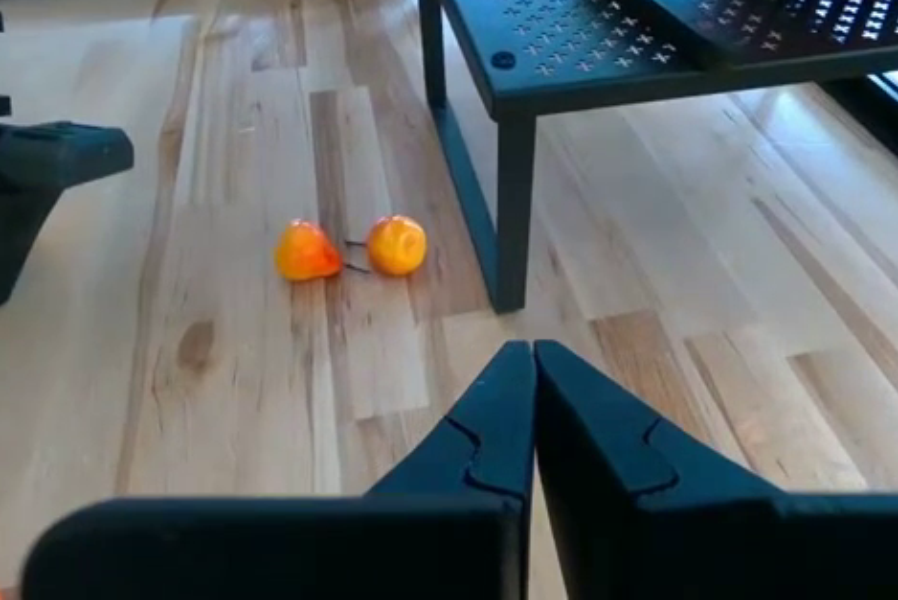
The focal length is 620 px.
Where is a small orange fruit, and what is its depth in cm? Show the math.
Position in the image: (399, 236)
Opposite edges: (366, 245), (426, 245)
Size in the image = 426 - 366 = 60 px
Real size ≈ 3.2 cm
Depth = focal length · real size / size in the image = 620 · 3.2 / 60 = 33.1 cm
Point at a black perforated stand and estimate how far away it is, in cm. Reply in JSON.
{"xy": [565, 54], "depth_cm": 24.6}
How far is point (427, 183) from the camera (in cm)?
39.9
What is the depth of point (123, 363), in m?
0.302
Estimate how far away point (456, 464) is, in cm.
6.3
